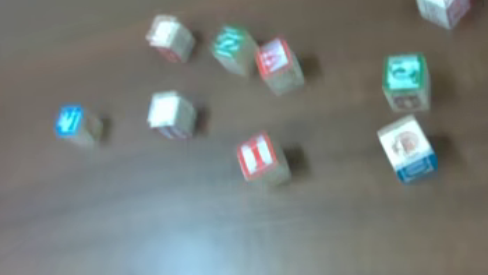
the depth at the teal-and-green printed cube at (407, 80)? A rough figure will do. About 13 in.
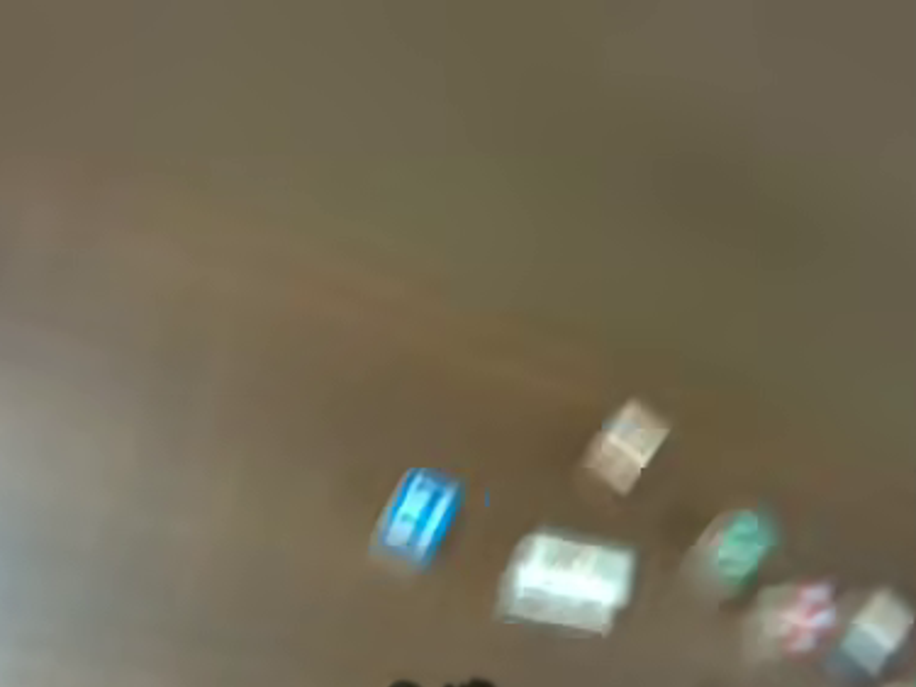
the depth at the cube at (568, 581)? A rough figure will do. About 17 in.
